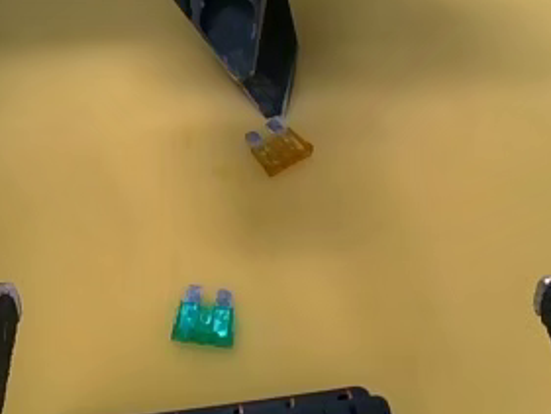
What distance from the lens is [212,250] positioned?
24.6cm

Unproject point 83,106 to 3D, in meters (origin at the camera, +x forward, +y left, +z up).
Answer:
(0.266, 0.067, 0.035)

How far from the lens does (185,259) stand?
24.2 centimetres

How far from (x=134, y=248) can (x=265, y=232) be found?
0.043 metres

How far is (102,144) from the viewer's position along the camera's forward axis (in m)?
0.259

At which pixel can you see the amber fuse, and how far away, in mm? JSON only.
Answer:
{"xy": [283, 148], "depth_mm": 266}

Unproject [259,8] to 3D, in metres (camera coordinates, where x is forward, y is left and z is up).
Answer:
(0.240, 0.005, 0.061)

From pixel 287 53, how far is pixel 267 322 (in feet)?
0.329

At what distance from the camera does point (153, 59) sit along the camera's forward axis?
0.282 m

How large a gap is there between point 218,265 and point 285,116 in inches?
2.57

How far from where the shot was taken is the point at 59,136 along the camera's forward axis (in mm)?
258

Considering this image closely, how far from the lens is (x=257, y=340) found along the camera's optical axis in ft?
0.759

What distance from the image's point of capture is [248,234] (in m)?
0.250

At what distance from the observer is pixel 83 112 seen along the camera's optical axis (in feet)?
0.869
